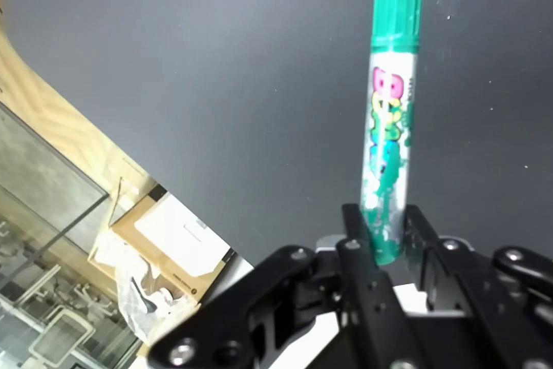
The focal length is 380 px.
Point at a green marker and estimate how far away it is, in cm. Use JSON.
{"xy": [396, 22], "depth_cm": 13.8}
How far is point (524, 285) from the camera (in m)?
0.115
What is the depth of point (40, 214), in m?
4.213
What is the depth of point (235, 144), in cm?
53.3
